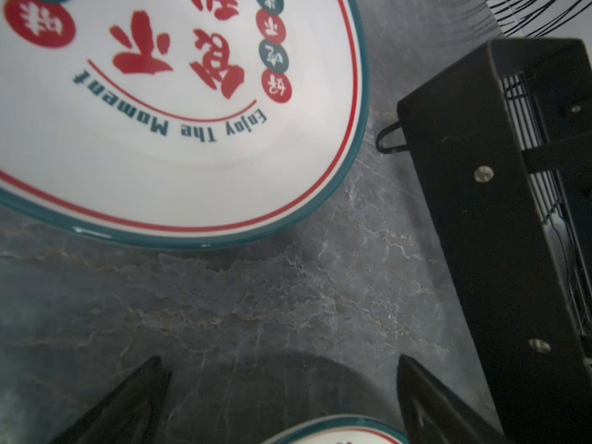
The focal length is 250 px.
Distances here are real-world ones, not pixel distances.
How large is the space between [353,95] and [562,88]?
311 mm

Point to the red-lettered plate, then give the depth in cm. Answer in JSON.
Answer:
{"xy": [144, 161], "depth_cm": 9.3}

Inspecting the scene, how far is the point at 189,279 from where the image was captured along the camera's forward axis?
0.10 metres

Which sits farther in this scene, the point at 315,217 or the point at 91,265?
the point at 315,217

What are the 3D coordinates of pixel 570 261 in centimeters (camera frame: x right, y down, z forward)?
(32.4, 4.3, 31.3)

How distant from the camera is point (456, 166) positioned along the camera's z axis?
14.7 cm

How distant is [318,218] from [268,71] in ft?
0.26

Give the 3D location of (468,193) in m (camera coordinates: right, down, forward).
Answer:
(0.097, -0.015, 0.147)

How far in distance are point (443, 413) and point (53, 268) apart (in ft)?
0.42

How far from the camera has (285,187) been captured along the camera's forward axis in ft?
0.38

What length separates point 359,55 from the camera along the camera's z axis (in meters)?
0.15

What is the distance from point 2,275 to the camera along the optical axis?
74 mm

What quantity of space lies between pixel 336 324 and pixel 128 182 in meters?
0.12

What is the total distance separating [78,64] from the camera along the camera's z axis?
0.289ft

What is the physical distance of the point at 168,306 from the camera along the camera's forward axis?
3.88 inches

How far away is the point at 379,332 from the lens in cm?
16.1

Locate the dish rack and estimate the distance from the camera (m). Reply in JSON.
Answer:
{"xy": [498, 230], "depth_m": 0.142}

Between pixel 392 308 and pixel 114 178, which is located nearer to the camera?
pixel 114 178

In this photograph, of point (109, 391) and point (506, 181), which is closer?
point (109, 391)
